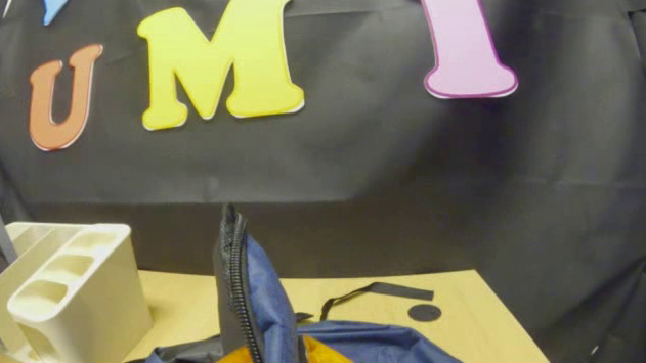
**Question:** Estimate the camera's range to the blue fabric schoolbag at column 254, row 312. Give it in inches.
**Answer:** 4.9 inches

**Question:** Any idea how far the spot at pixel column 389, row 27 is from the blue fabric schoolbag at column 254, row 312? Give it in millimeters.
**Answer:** 562 millimeters

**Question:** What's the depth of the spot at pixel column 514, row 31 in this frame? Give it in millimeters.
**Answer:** 463 millimeters

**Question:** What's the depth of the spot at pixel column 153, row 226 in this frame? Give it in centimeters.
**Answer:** 63.9 centimeters

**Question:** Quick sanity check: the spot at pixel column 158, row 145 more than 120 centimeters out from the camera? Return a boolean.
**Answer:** false

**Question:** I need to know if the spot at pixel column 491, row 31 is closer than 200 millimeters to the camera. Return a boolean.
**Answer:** false

